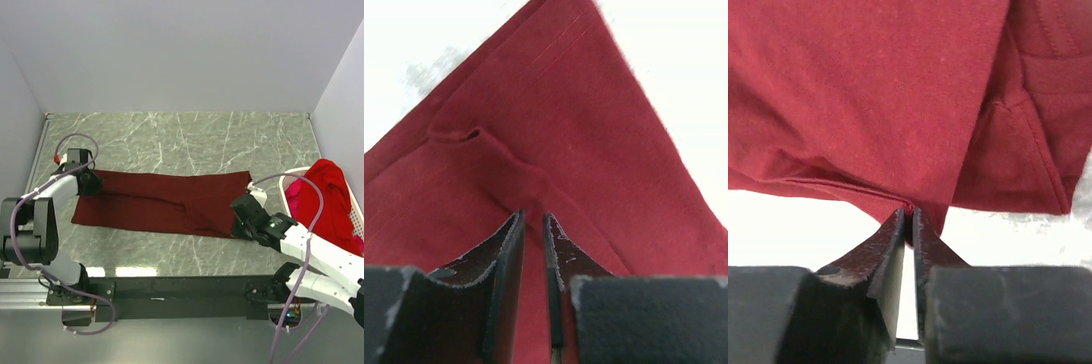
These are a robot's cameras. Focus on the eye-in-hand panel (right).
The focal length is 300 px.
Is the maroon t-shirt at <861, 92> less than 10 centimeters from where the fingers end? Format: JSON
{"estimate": true}

